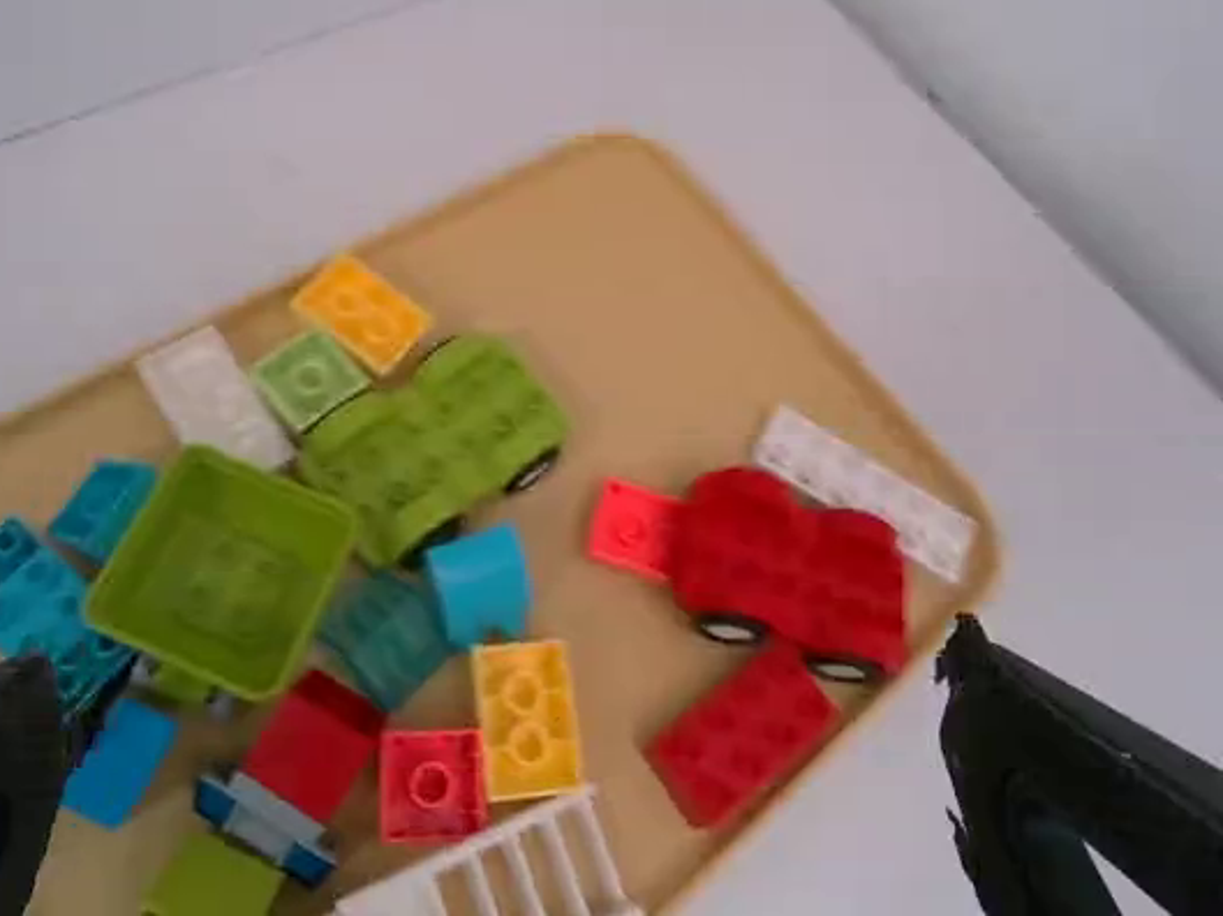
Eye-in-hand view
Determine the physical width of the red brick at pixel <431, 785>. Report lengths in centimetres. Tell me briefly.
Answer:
Roughly 3.3 cm.
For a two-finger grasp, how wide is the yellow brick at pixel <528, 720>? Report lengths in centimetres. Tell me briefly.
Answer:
Somewhere near 3.3 cm.
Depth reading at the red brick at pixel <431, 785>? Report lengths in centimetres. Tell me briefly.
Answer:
About 28.2 cm from the camera.
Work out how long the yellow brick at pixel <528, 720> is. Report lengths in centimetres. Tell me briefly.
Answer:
Estimated 4.8 cm.
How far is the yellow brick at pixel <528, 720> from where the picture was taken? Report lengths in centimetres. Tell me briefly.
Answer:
29.7 cm, roughly.
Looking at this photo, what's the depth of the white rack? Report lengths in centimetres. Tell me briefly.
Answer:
Maybe 27.8 cm.
